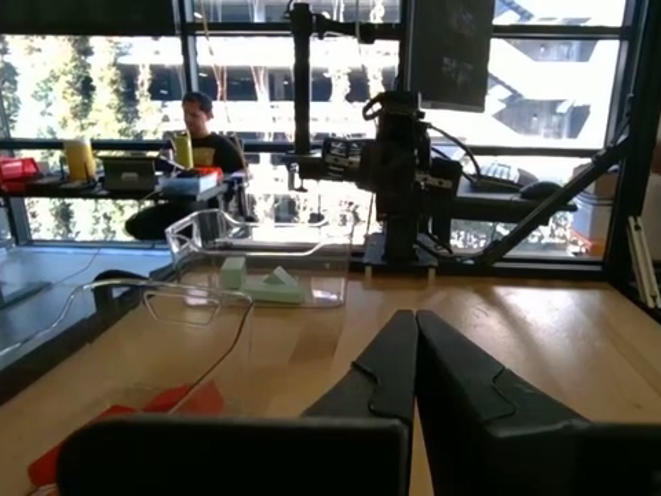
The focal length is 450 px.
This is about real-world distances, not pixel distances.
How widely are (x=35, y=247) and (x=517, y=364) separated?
4.184 meters

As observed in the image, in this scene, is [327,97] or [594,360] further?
[327,97]

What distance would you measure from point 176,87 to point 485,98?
2.606 metres

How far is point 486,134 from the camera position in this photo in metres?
3.329

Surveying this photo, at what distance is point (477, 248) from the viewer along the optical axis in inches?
32.93

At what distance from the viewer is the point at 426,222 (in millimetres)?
814

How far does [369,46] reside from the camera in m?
1.295

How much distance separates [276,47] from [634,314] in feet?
10.386

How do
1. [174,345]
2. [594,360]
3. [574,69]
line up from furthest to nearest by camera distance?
[574,69] → [174,345] → [594,360]

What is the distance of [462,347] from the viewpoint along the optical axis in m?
0.080

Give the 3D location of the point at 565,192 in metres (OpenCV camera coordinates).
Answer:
(0.386, -0.092, 0.700)

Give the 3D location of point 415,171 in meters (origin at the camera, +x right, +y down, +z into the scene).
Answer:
(0.112, -0.101, 0.580)

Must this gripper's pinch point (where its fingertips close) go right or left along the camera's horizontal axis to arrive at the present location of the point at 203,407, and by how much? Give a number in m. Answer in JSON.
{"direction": "left", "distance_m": 0.135}

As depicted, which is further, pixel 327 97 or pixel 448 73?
pixel 327 97

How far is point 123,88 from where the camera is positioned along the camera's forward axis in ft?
11.090

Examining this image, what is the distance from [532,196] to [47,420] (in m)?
1.064

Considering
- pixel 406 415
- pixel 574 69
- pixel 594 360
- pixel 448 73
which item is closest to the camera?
pixel 406 415

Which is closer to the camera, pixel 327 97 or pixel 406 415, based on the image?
pixel 406 415

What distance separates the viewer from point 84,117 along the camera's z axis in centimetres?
344.8

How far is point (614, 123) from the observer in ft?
10.318

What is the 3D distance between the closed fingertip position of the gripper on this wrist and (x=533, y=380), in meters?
0.415

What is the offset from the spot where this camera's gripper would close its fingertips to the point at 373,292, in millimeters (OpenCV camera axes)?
(49, 50, 587)

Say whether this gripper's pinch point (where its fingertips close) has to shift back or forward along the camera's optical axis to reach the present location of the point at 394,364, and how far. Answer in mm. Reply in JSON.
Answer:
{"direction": "back", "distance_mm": 35}

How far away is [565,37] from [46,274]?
13.193 feet

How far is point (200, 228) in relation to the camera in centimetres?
78.8

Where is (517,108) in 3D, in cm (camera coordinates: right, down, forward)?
(140.5, -105.3, 324.2)

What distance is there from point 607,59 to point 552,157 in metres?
0.769
